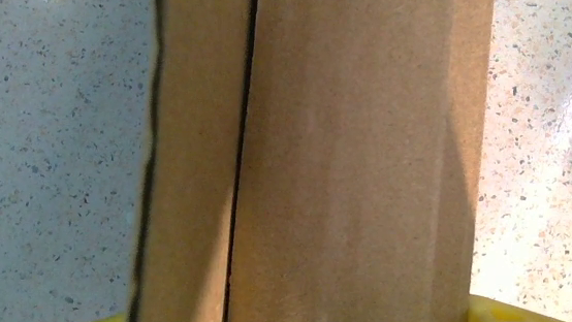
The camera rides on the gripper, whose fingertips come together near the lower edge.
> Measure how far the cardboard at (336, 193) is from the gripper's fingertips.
1.4 inches.
